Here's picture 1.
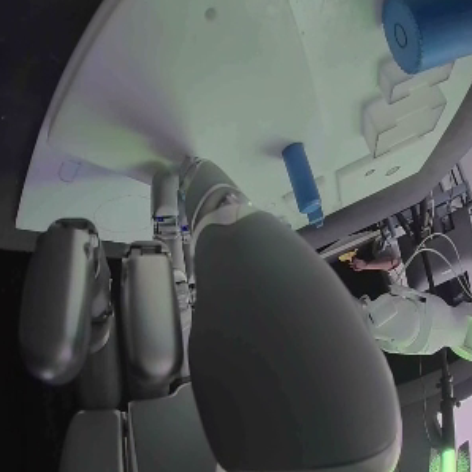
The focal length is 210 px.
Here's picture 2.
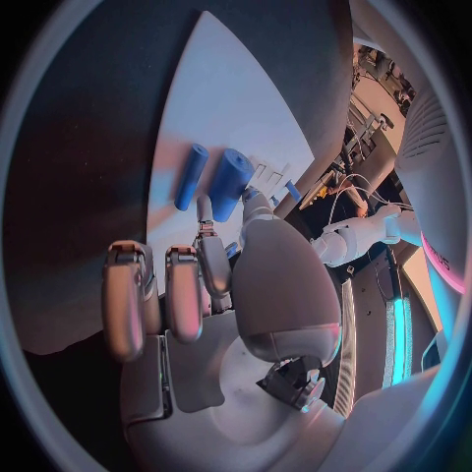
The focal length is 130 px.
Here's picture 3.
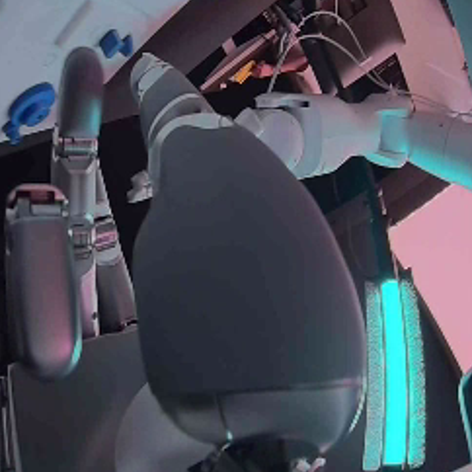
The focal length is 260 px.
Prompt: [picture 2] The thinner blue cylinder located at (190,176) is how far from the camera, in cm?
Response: 9.5

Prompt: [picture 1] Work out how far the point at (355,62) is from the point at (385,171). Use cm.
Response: 18.5

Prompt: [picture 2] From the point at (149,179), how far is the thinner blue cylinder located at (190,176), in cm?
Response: 3.5

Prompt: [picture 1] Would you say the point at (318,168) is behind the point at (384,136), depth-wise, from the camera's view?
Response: yes

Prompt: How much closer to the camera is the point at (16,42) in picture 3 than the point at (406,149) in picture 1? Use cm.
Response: 6.7

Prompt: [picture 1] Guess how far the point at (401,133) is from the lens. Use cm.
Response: 14.0

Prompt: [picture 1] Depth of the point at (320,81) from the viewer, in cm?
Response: 10.7

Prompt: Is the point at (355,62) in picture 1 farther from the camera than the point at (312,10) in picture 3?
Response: no

